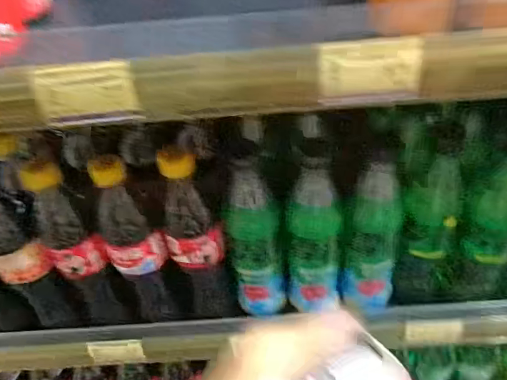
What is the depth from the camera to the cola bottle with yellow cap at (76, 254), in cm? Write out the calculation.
Opposite edges: (28, 163), (115, 325)
Real size across the view ≈ 19.7 cm
Apparent size = sqrt((115 - 28)^2 + (325 - 163)^2) = 184 px
Focal length ≈ 460 px
Distance from the camera = focal length * real size / apparent size = 460 * 19.7 / 184 = 49.2 cm
